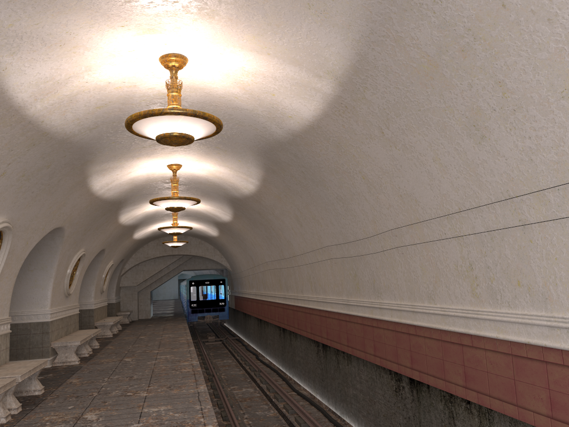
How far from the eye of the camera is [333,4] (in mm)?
3926

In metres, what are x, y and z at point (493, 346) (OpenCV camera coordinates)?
(1.96, 1.25, 4.62)

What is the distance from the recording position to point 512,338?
4.30 meters

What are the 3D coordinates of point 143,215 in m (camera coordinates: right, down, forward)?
(-4.38, 0.06, 15.27)

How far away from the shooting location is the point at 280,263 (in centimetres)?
1314

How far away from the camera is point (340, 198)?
288 inches

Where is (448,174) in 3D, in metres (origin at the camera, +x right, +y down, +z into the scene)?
(1.56, -0.37, 4.71)

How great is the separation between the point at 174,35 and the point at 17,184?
330cm

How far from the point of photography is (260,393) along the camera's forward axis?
1222cm

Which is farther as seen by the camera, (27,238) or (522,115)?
(27,238)

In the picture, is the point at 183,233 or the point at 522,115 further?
the point at 183,233

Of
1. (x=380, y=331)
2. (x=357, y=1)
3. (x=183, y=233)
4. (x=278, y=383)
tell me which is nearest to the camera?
(x=357, y=1)

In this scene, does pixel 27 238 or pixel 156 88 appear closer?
pixel 156 88

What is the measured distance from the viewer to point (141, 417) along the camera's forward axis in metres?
6.12

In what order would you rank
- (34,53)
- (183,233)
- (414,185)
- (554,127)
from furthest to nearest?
(183,233)
(414,185)
(34,53)
(554,127)

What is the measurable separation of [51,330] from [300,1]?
31.7 feet

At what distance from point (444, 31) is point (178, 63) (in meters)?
2.83

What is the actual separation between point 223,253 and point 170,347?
10595 millimetres

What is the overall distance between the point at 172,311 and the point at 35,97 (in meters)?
27.3

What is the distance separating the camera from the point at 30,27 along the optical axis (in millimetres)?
4006

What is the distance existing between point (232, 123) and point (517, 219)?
4328mm

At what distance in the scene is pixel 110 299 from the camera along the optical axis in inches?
878

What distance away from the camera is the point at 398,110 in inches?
186
